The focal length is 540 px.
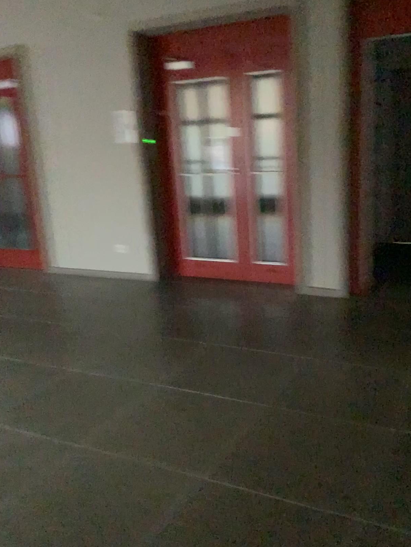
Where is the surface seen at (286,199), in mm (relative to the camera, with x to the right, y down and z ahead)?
(723, -662, 4830)

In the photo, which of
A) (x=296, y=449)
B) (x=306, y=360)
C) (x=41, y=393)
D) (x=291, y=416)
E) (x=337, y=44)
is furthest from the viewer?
(x=337, y=44)

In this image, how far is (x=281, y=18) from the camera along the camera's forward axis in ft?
15.0

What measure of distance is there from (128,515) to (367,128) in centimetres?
359

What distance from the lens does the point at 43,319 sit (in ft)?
14.9

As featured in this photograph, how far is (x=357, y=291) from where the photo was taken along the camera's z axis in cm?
472

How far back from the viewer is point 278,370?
10.9 feet

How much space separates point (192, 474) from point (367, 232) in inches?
122

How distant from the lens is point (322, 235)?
4689mm

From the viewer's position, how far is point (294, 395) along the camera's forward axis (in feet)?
9.83

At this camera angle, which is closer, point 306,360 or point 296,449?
point 296,449

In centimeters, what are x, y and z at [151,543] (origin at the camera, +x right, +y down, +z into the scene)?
(-20, 98, 198)

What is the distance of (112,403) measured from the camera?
3059 millimetres

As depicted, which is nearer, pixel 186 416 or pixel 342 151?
pixel 186 416

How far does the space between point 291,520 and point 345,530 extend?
0.20 metres

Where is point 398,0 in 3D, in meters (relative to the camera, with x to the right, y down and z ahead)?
(1.46, -2.07, 4.06)

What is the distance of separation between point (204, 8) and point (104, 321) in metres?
2.83

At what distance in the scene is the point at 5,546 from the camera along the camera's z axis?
79.3 inches

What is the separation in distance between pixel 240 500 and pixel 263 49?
3.87 m

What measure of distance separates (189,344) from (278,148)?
206 cm

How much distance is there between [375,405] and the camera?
281 cm

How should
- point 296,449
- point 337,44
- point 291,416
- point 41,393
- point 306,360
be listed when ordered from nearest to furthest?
point 296,449 → point 291,416 → point 41,393 → point 306,360 → point 337,44
